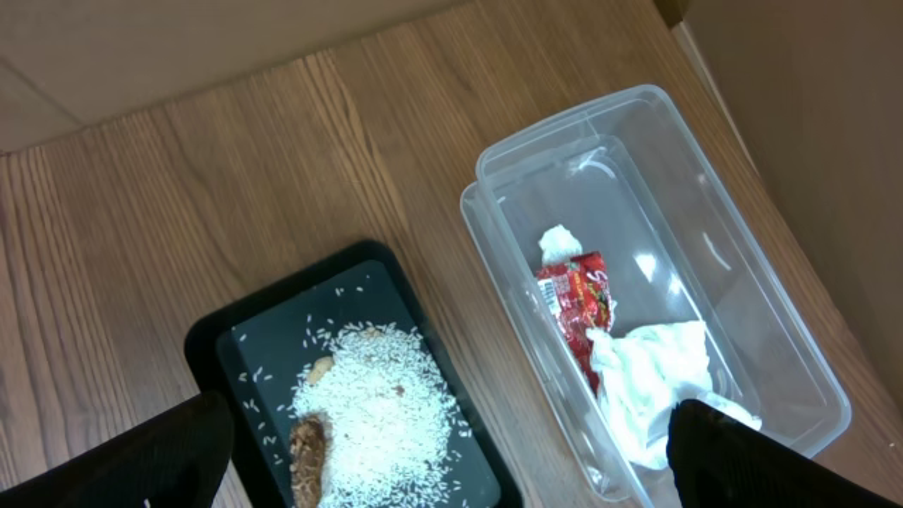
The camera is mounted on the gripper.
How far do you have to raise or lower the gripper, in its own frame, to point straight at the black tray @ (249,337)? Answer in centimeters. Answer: 16.9 cm down
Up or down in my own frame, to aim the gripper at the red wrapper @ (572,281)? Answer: down
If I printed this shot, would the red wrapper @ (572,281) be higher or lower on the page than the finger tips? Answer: higher
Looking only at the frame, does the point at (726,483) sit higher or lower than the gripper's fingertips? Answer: lower
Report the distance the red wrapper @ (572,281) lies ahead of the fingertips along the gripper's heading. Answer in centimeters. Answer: 28.6 cm
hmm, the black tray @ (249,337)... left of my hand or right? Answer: left
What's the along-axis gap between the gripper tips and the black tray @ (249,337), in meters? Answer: 0.256 m
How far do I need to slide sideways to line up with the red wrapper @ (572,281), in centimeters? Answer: 10.6 cm right
